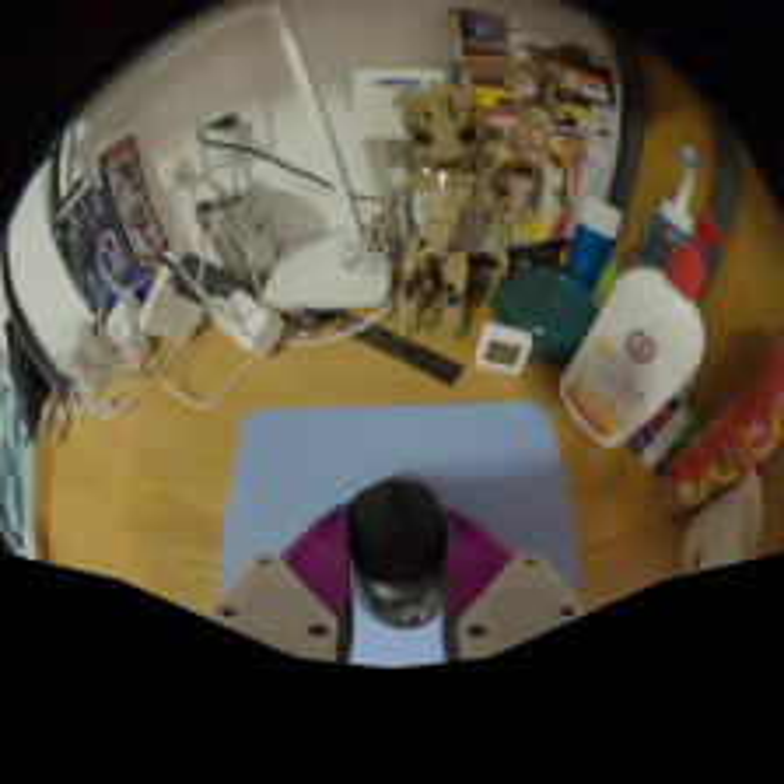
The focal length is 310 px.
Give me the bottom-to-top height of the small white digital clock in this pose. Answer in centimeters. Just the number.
4.3
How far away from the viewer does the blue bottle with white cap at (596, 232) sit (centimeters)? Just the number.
23.4
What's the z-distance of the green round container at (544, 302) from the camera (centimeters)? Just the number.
26.9
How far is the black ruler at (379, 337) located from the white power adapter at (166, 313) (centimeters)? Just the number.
24.5
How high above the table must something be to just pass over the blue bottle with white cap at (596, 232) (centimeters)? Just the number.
13.0
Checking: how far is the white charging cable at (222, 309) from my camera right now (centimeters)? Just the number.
28.3
